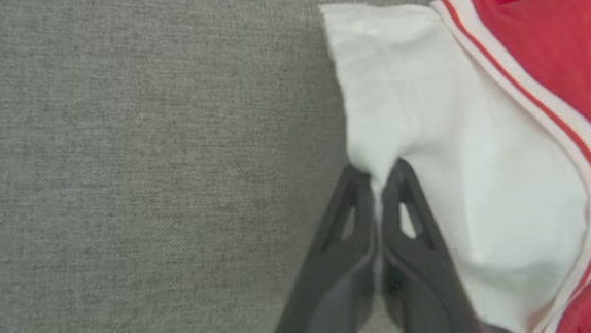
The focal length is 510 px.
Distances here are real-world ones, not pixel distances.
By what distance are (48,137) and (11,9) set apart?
46mm

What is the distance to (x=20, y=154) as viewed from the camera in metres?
0.17

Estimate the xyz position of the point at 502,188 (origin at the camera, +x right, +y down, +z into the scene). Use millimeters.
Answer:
(58, 6, 136)

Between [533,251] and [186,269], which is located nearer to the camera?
[533,251]

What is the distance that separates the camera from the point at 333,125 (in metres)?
0.18

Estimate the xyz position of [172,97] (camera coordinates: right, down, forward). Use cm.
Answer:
(-4.2, -2.4, 17.7)

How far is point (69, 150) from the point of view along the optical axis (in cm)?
17.0

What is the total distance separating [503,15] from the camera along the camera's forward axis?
0.18 metres

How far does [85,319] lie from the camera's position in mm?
164

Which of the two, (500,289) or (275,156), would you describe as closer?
(500,289)

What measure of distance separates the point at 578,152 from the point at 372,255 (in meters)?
0.10

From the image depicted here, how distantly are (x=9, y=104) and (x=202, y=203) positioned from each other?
0.224 feet

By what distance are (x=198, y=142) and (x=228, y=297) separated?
5.3 cm

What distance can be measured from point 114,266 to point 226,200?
0.04 meters

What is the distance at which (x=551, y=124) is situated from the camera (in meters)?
0.15

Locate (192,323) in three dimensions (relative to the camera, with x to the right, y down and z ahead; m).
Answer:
(-0.033, 0.050, 0.168)

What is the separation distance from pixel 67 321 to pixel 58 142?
5.5 centimetres

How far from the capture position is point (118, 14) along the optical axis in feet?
0.59

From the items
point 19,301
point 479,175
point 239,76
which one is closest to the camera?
point 479,175

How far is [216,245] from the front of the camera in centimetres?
17.2

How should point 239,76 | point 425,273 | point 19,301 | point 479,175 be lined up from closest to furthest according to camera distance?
point 425,273 → point 479,175 → point 19,301 → point 239,76

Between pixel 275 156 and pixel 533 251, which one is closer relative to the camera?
pixel 533 251

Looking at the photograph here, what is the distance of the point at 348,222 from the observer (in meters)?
0.09
